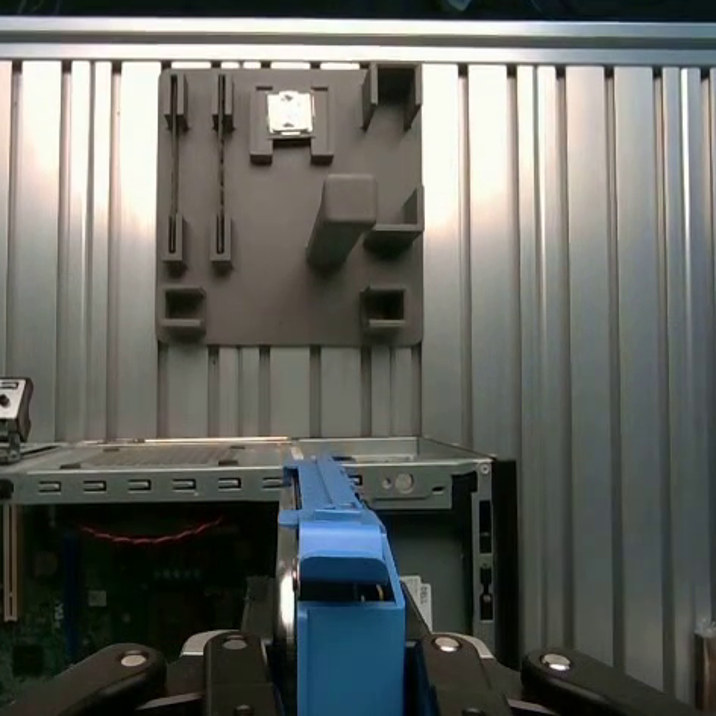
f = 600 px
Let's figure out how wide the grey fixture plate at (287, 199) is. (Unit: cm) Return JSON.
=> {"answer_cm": 20.3}
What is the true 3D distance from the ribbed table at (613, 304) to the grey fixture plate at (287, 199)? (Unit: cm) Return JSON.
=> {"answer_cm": 27.4}
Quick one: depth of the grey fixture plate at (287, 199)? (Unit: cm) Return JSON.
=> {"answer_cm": 46.8}
